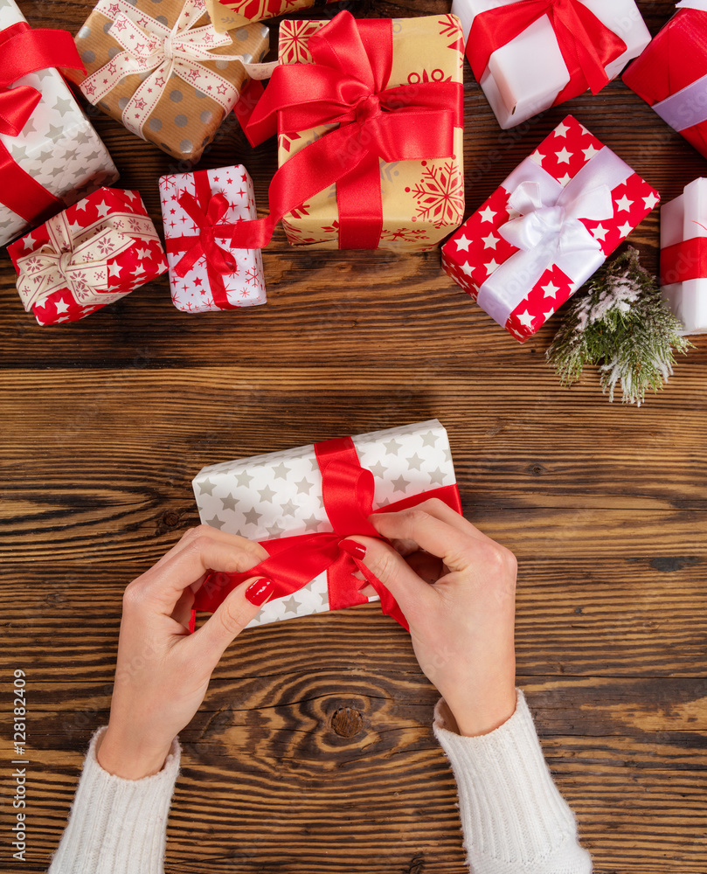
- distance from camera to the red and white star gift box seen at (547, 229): 0.437m
